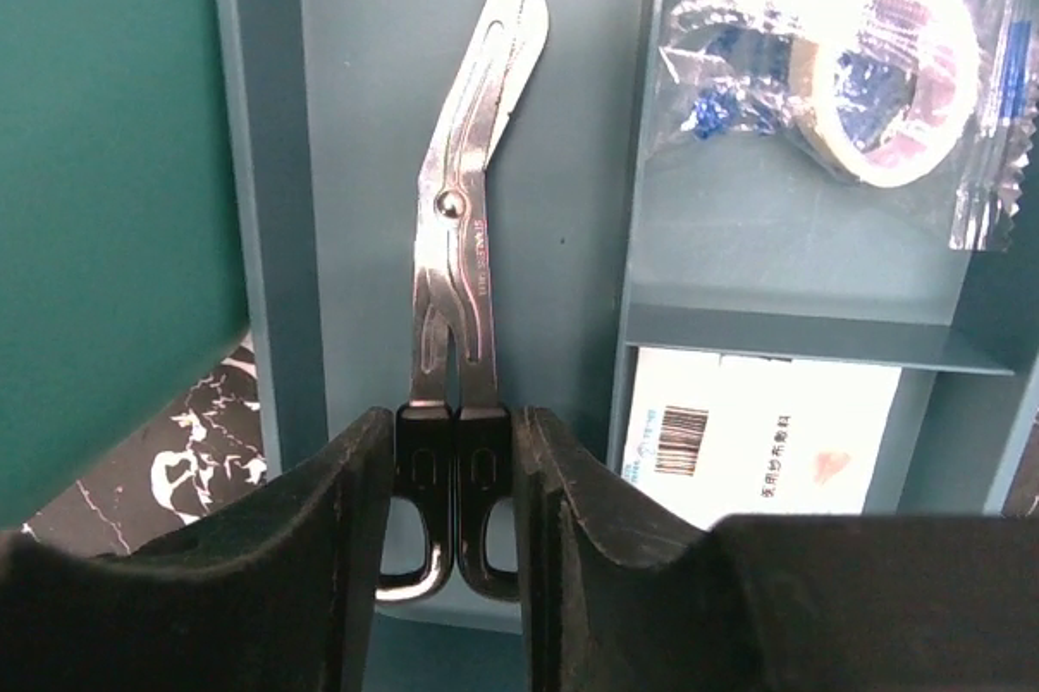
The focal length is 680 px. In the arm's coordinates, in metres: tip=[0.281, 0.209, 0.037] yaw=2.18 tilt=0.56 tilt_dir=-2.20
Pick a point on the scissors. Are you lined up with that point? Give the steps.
Scissors: at (451, 450)
Where the gripper would land: (455, 414)
Error right in the image ≈ -0.001 m
Error up in the image ≈ -0.009 m
Image right, in the arm's axes = (cos(yaw), sin(yaw)) = (cos(2.18), sin(2.18)) = (-0.572, 0.820)
Image up, in the arm's axes = (-sin(yaw), cos(yaw)) = (-0.820, -0.572)
Move = error right · image right + error up · image up = -0.001 · (-0.572, 0.820) + (-0.009) · (-0.820, -0.572) = (0.008, 0.004) m
Goal = tip + move = (0.281, 0.209) + (0.008, 0.004) = (0.289, 0.213) m
Length of the move = √(0.008² + 0.004²) = 0.009 m
Lined up (within 0.02 m)? 0.009 < 0.02, so yes
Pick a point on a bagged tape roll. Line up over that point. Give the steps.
Bagged tape roll: at (903, 19)
Where the gripper would land: (455, 414)
Error right in the image ≈ 0.077 m
Error up in the image ≈ 0.081 m
Image right, in the arm's axes = (cos(yaw), sin(yaw)) = (cos(2.18), sin(2.18)) = (-0.572, 0.820)
Image up, in the arm's axes = (-sin(yaw), cos(yaw)) = (-0.820, -0.572)
Move = error right · image right + error up · image up = 0.077 · (-0.572, 0.820) + 0.081 · (-0.820, -0.572) = (-0.110, 0.017) m
Goal = tip + move = (0.281, 0.209) + (-0.110, 0.017) = (0.171, 0.226) m
Length of the move = √((-0.110)² + 0.017²) = 0.111 m
Lined up before moving (within 0.02 m)? 0.111 ≥ 0.02, so no
